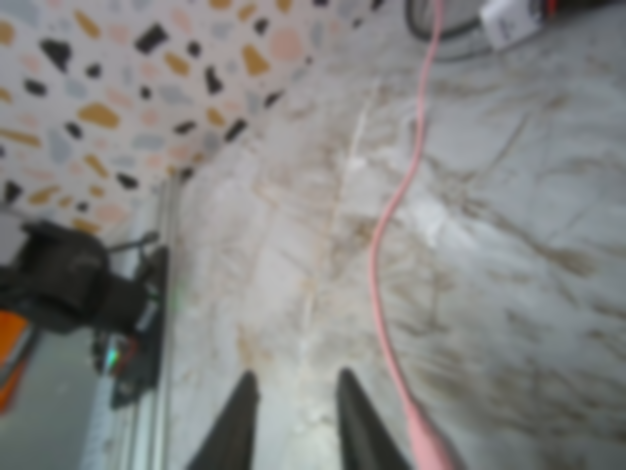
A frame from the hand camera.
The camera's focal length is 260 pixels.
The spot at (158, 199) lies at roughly 517 mm from the camera.
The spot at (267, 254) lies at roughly 285 mm from the camera.
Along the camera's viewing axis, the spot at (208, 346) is 265 mm out.
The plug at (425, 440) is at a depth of 146 mm.
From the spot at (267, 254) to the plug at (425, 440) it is 196 mm.
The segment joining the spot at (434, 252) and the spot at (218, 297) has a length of 224 mm.
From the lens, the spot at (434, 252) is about 199 mm away.
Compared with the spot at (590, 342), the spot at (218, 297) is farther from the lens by 152 mm.
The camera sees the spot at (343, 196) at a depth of 271 mm.
